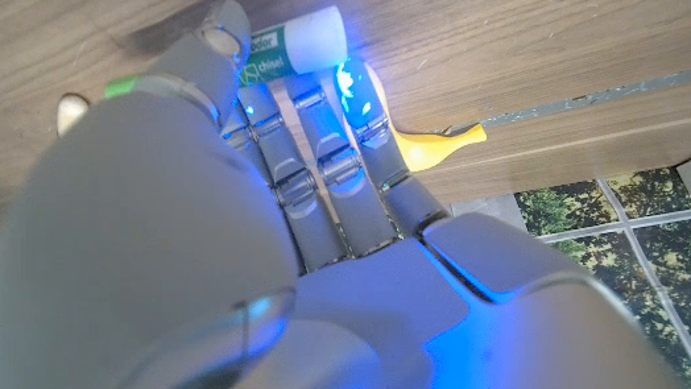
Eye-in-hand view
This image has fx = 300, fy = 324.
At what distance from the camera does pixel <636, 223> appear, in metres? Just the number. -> 0.479
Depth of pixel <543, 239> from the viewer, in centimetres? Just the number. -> 50.2
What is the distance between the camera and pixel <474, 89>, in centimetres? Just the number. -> 24.5
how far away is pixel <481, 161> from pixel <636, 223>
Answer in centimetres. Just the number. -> 29.3
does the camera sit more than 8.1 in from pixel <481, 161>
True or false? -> True.
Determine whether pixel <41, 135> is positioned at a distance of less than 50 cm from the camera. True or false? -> True.
